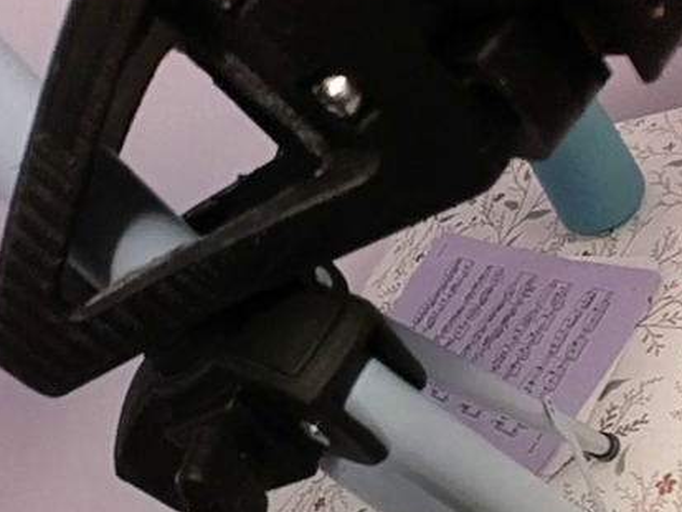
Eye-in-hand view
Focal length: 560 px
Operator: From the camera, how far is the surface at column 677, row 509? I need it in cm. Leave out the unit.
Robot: 27.5
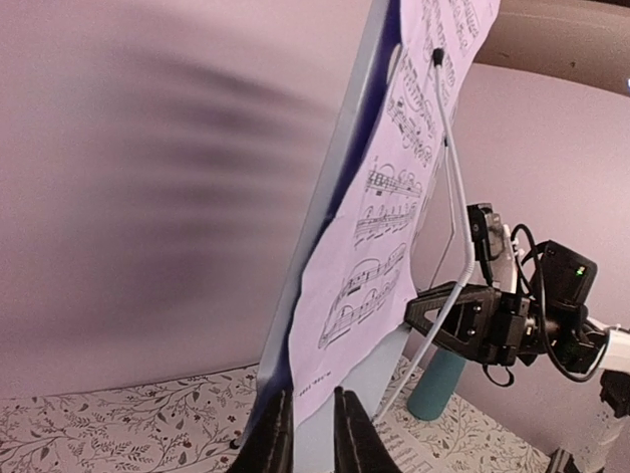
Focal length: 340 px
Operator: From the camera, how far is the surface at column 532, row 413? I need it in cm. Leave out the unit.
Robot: 72.8
